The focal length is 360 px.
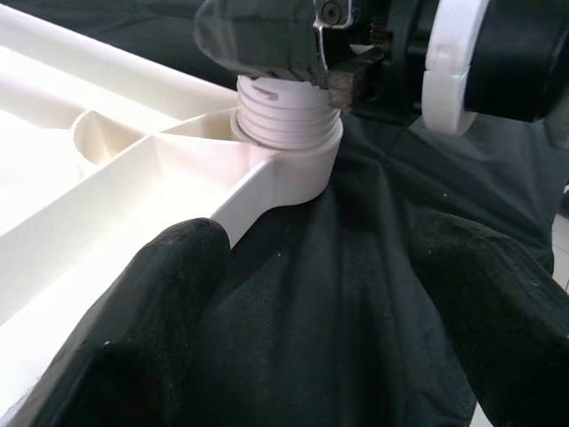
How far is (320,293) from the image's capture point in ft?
0.466

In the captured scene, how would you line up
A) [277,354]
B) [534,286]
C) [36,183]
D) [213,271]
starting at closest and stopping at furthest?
[534,286] → [213,271] → [277,354] → [36,183]

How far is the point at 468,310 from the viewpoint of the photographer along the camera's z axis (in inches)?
2.79

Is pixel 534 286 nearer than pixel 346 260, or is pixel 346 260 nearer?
pixel 534 286

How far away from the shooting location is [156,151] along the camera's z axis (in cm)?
15.9

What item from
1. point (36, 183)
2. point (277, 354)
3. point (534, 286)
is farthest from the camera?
point (36, 183)

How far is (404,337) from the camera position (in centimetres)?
13.2

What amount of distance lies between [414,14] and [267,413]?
0.117m

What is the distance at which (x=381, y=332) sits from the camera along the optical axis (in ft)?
0.437

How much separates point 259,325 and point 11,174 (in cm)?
14.4

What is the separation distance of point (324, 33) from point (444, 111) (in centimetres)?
3.7

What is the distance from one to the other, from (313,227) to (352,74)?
8.8 centimetres

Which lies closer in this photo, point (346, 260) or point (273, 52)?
point (273, 52)

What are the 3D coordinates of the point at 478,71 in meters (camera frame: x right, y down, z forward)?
(0.044, -0.033, 0.083)

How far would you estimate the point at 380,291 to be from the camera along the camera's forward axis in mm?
145

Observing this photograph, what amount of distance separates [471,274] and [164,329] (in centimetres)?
5.9

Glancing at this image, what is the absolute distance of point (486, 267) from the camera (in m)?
0.068

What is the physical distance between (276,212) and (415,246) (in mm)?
89

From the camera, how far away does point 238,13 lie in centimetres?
10.0

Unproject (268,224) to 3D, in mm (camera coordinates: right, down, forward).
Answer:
(-9, 5, 166)

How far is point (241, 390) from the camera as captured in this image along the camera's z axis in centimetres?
11.4

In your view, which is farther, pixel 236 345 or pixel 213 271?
pixel 236 345

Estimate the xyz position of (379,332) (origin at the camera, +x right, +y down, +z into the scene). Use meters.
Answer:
(0.034, 0.044, 0.133)
